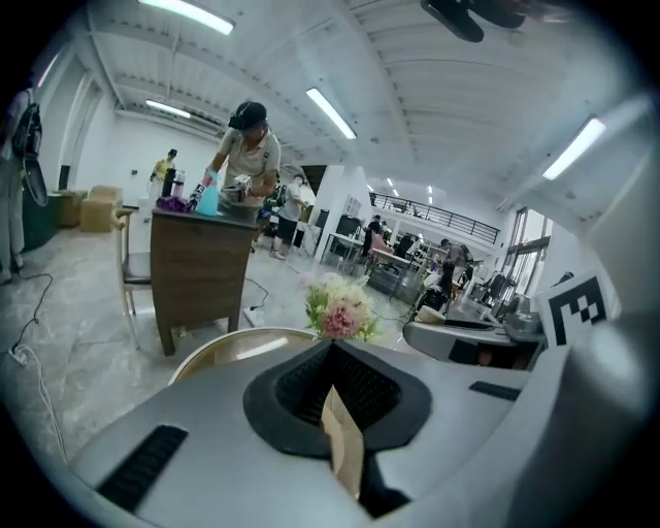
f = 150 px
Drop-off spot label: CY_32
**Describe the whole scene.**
This is a wide fisheye view of a large, bright indoor workspace with a white ceiling and long strip lights. A person leans over a wooden desk on the left, while other people and work tables can be seen further back. A grey surface with a black part on it fills the foreground.

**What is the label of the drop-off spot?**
It is CY_32.

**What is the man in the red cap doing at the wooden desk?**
The cap of the man at the wooden desk is black, not red, and he is leaning over the desk and handling things on it.

**Which is farther out, the spot near (x=201, y=263) or point (x=326, y=120)?**
point (x=326, y=120)

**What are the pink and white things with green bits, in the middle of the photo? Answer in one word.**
Flowers

